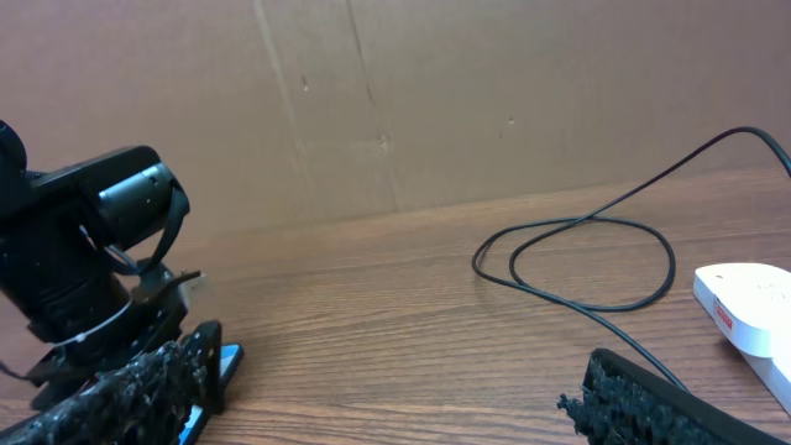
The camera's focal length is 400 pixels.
fingertips to the white power strip along approach axis = 6.8 in.
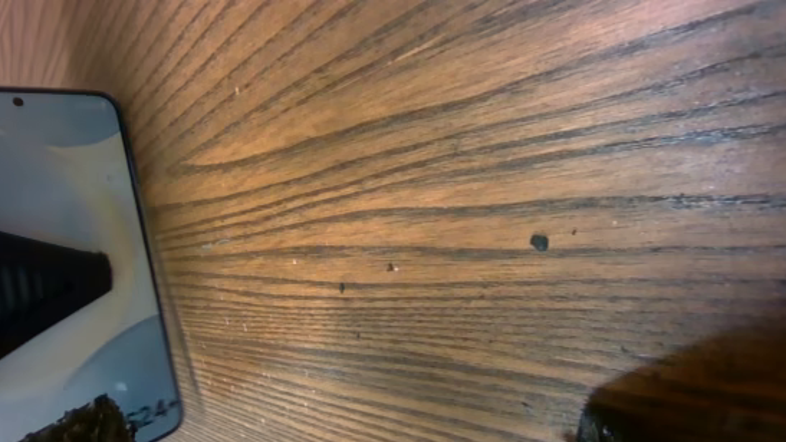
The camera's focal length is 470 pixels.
fingertips to the phone along approach axis = 4.1 in.
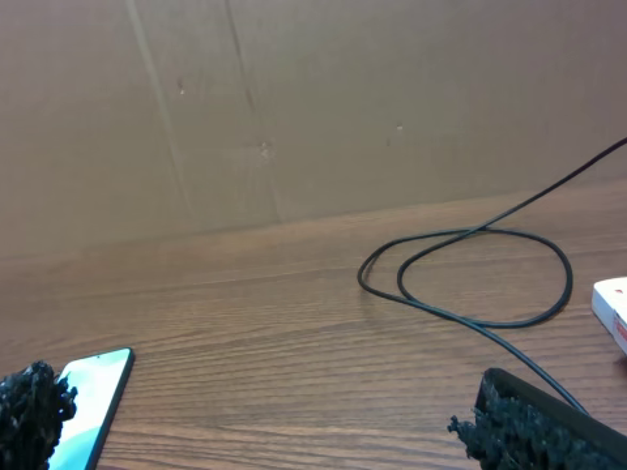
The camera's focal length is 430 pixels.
fingertips to the phone along approach axis = 9.6 in.
